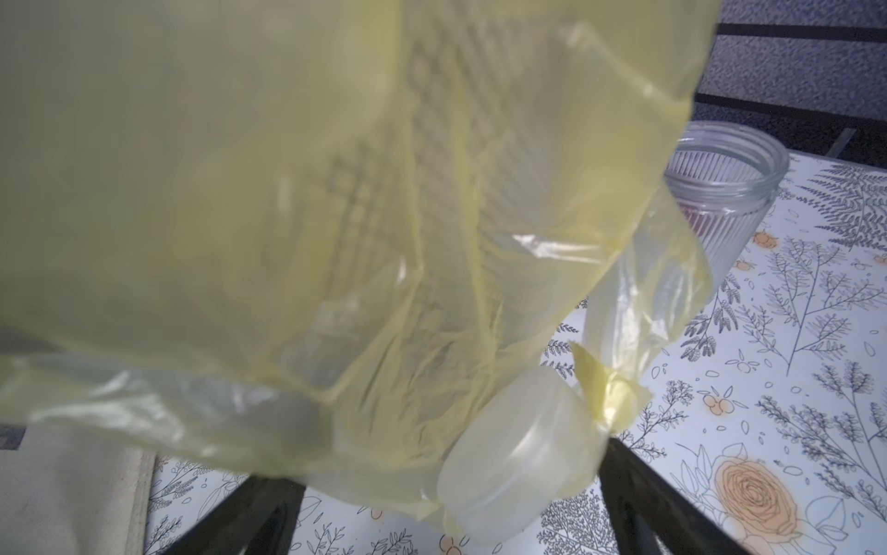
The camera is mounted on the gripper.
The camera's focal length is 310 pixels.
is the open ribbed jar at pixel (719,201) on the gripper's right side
yes
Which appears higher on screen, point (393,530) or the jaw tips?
the jaw tips
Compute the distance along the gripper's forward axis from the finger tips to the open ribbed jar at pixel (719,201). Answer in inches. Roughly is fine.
5
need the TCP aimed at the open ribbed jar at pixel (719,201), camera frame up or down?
up
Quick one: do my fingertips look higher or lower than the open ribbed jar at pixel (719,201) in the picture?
lower
